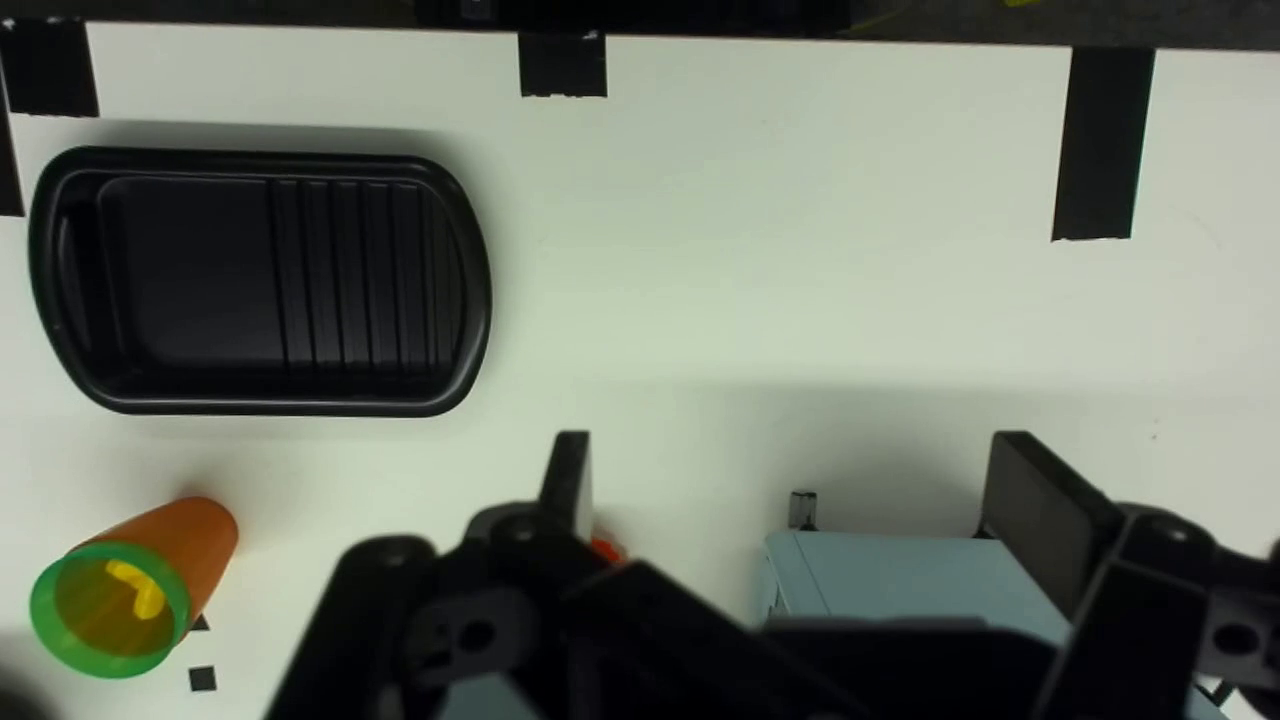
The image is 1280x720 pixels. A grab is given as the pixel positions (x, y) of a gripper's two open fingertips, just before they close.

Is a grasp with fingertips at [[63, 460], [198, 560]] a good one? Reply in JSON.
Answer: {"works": false, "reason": "finger_hits_object"}

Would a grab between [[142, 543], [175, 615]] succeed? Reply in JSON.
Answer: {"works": false, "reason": "too_narrow"}

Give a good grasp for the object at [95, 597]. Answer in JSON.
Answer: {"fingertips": [[77, 531], [201, 634]]}

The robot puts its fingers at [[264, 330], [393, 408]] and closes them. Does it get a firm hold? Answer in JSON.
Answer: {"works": false, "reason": "too_narrow"}

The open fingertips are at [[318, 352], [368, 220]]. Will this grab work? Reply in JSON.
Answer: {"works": false, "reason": "slips"}

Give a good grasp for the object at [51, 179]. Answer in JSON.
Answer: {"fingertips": [[288, 354], [295, 420]]}

